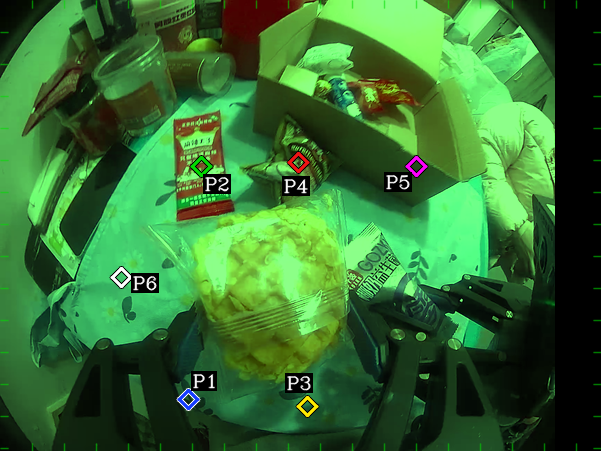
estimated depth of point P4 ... 17.5 centimeters
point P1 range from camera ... 15.3 centimeters
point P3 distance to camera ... 17.0 centimeters
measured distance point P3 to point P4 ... 24.4 centimeters
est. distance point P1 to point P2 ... 24.3 centimeters
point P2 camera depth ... 20.5 centimeters
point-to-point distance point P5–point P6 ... 31.8 centimeters
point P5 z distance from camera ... 17.2 centimeters
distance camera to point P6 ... 17.1 centimeters
